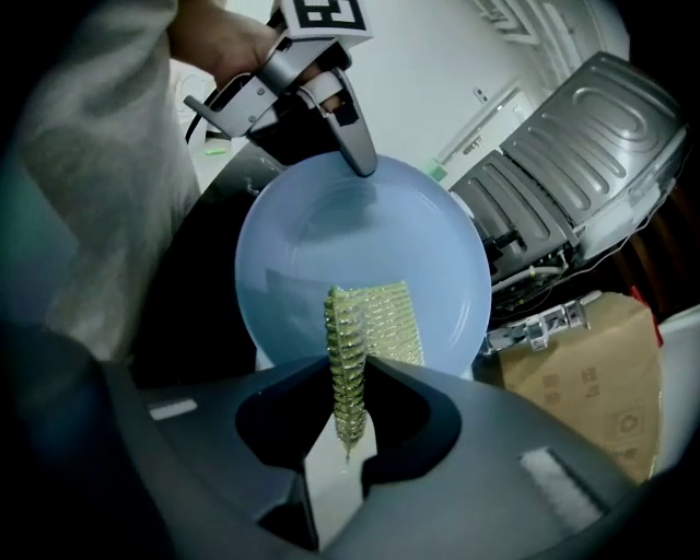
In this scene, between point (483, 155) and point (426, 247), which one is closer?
point (426, 247)

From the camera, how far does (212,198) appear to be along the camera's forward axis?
0.130 m

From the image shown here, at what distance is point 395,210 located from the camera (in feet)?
0.578

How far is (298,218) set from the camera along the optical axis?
0.491ft

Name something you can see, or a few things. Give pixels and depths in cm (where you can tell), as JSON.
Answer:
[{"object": "plate", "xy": [361, 256], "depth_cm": 17.1}, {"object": "scrubber", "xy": [361, 338]}]

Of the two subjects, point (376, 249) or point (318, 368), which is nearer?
point (318, 368)

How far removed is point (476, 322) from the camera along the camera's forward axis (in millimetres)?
165

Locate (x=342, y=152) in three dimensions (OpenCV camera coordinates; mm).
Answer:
(-10, -118, 138)

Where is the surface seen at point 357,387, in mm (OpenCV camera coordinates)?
(2, 67, 87)

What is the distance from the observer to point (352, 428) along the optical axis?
0.269 ft

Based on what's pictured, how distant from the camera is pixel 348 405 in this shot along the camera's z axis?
8.4cm

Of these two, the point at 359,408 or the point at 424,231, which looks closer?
the point at 359,408

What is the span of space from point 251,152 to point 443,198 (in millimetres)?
266

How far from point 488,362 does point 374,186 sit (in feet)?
1.139

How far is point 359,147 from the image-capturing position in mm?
131

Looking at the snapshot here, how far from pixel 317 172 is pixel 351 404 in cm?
19.3

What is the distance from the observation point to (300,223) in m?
0.152

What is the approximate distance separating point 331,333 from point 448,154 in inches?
102.07
